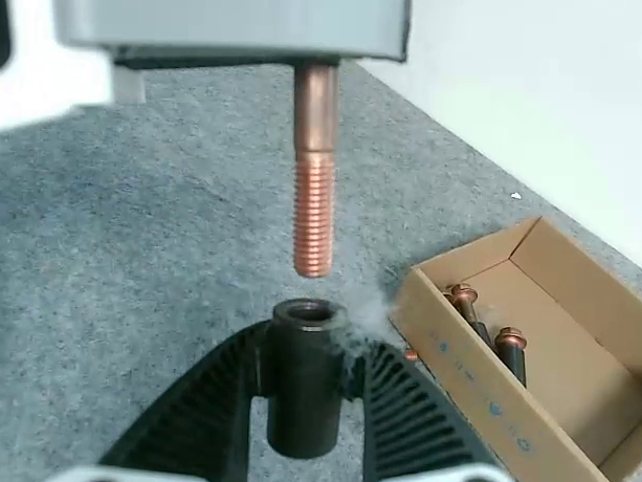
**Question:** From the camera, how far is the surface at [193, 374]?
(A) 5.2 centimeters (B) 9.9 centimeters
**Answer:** (B) 9.9 centimeters

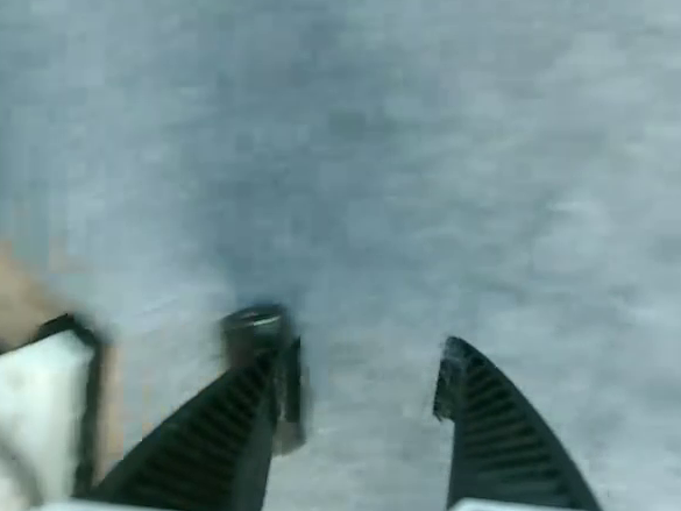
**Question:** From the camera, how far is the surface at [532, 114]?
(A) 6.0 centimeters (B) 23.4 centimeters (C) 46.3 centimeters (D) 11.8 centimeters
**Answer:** (D) 11.8 centimeters

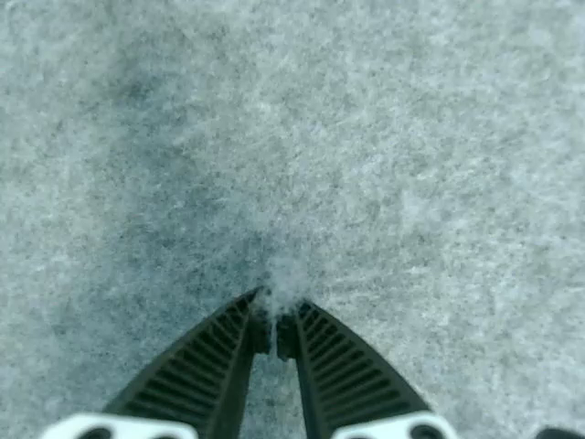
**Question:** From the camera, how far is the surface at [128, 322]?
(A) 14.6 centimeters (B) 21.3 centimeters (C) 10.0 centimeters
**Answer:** (A) 14.6 centimeters

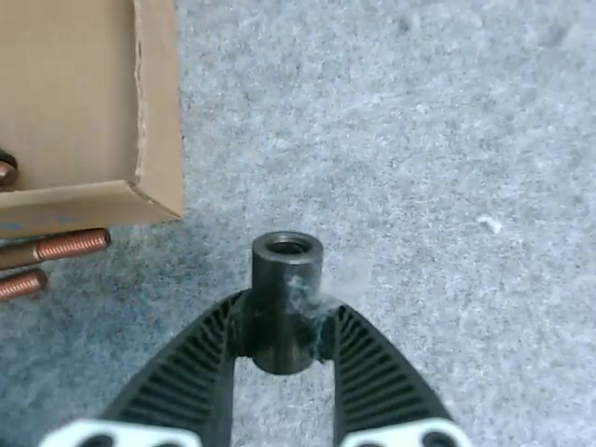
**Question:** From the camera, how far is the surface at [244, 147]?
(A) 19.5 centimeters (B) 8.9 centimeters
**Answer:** (A) 19.5 centimeters

